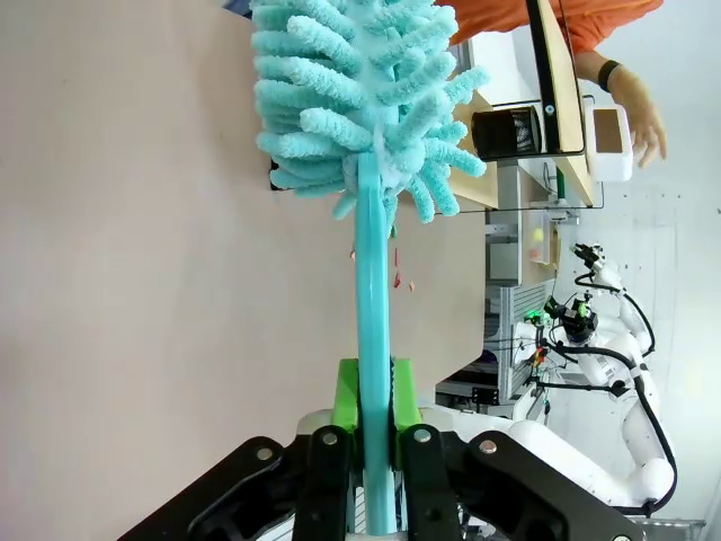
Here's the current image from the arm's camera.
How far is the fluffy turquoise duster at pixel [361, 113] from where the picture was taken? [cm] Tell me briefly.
About 12.9 cm from the camera.
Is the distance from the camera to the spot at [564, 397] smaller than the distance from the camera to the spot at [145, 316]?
nope
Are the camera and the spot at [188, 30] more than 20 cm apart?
yep
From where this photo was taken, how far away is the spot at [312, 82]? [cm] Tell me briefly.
Around 11.8 cm.
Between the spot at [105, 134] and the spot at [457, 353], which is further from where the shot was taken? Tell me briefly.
The spot at [457, 353], I'd say.
